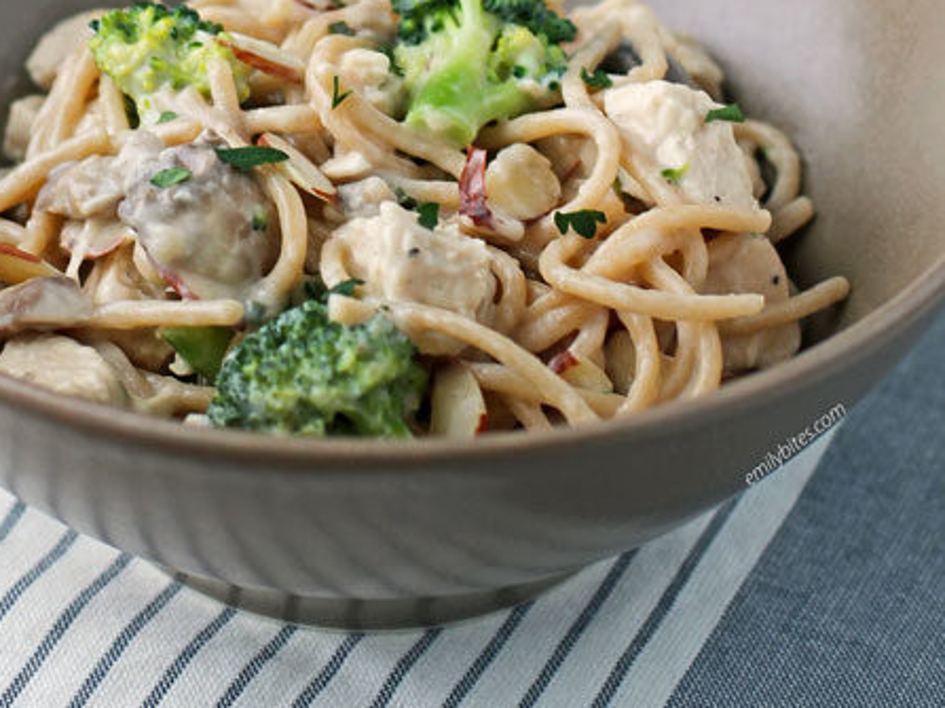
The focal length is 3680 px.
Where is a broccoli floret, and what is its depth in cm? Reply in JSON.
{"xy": [320, 377], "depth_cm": 48.2}
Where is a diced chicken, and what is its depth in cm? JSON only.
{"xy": [419, 265], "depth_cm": 50.4}
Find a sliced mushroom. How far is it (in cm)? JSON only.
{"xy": [201, 220], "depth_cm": 51.4}
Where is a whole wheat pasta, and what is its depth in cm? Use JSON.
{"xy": [371, 201], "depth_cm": 52.3}
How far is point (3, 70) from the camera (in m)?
0.584
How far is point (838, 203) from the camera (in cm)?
55.1
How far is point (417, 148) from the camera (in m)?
0.534
